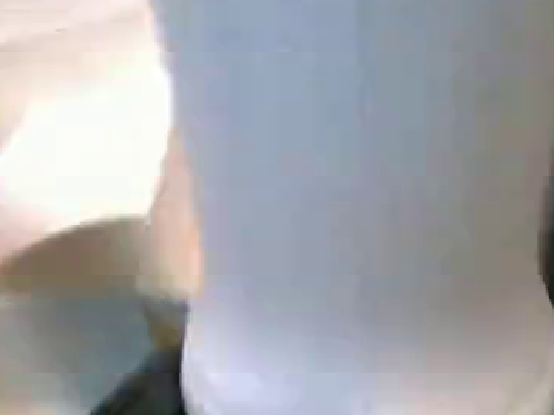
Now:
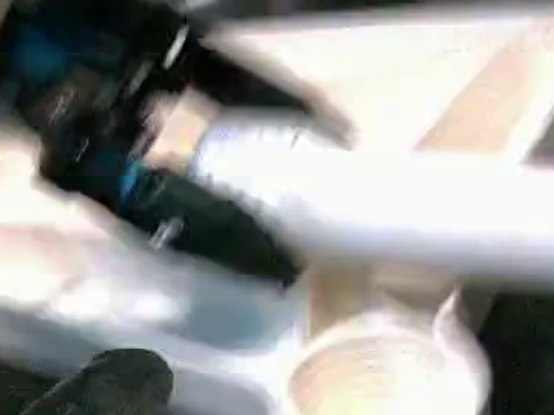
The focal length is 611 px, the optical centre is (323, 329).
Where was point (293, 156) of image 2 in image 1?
moved
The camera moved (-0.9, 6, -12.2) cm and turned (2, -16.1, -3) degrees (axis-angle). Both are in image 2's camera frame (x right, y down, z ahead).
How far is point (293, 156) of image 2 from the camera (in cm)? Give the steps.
In image 1: it moved, so can't triangulate
Depth ≈ 20.2 cm
